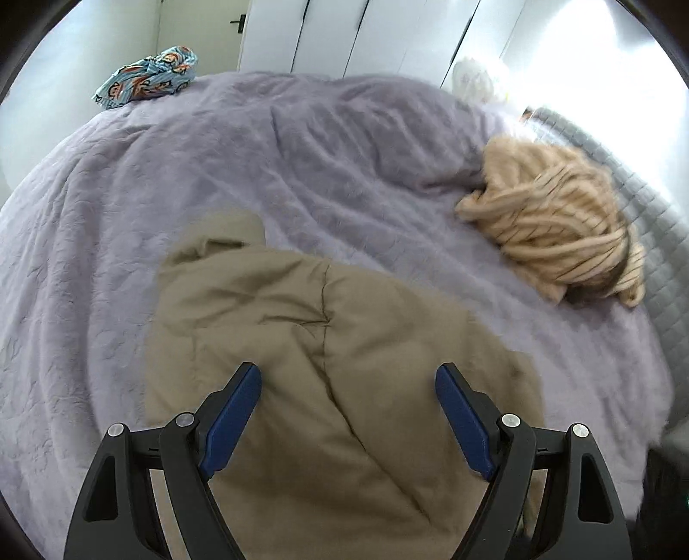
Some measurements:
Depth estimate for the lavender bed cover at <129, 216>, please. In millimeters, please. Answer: I'd say 266 mm.
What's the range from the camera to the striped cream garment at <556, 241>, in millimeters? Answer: Looks like 377 mm.
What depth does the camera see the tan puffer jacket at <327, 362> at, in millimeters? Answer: Looks like 144 mm.
